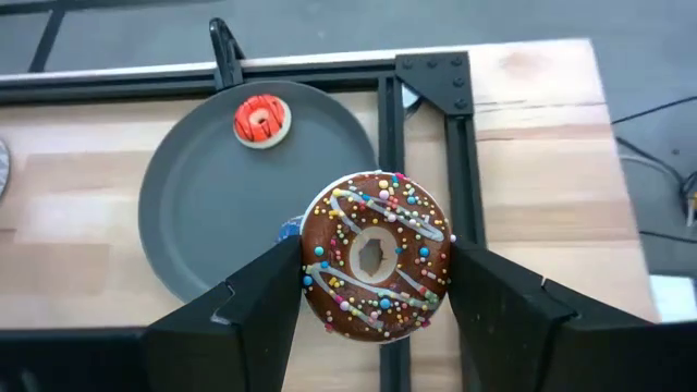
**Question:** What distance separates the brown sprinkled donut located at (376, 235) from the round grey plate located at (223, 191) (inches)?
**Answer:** About 9.1in

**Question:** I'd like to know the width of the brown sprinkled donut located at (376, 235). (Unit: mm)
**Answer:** About 40mm

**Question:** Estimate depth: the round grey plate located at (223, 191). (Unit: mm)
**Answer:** About 300mm

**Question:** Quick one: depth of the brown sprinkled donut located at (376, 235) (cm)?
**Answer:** About 9.9cm

